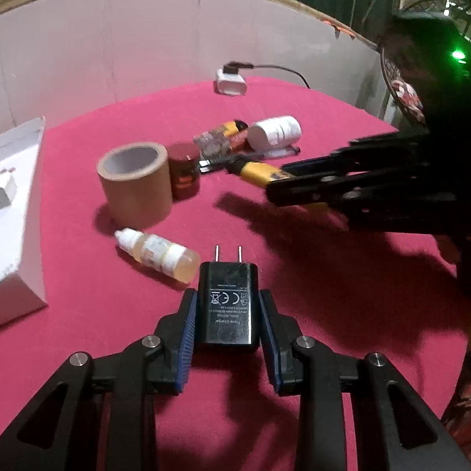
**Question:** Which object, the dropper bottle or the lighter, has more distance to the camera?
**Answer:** the lighter

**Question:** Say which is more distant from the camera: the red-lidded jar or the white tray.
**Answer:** the red-lidded jar

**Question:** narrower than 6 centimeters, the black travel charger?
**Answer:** yes

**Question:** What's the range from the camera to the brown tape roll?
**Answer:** 14.8 centimeters

